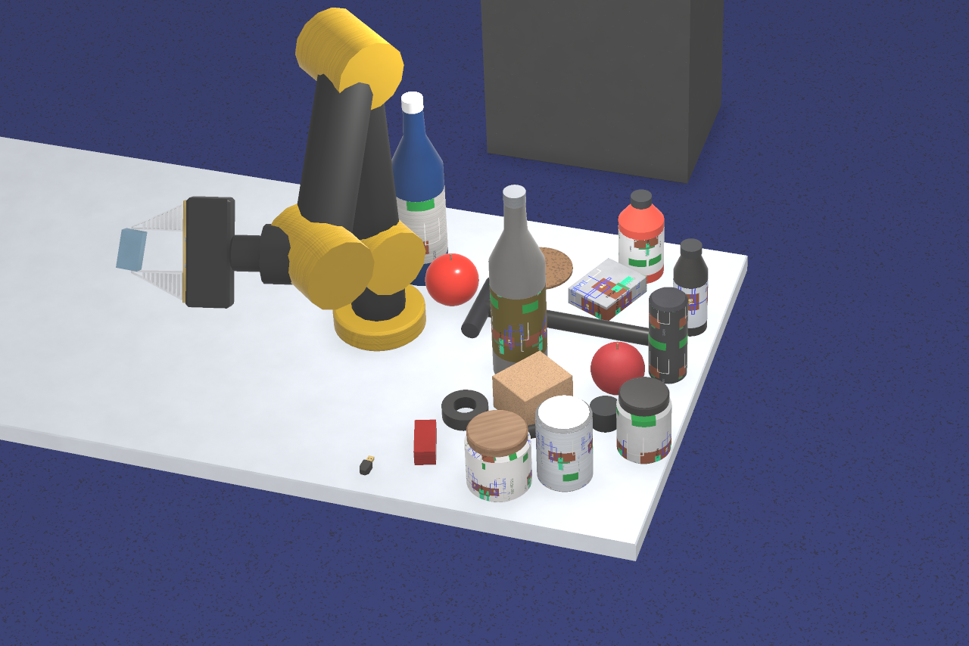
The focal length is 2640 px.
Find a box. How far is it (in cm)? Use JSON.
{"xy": [530, 385], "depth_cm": 353.9}
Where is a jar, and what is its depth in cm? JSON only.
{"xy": [643, 420], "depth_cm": 343.9}
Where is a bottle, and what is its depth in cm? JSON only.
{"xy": [642, 237], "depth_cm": 373.8}
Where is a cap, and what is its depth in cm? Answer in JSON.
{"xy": [604, 414], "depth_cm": 352.8}
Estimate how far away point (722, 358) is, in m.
4.88
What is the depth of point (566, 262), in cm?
383.1
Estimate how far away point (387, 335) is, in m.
3.67
